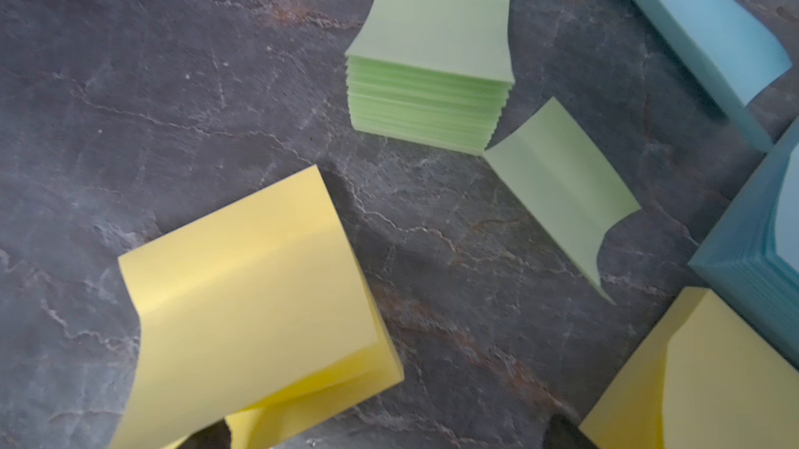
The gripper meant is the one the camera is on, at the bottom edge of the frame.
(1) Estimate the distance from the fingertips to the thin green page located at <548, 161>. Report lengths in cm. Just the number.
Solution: 11
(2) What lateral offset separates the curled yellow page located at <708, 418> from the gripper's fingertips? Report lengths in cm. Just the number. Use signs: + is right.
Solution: 10
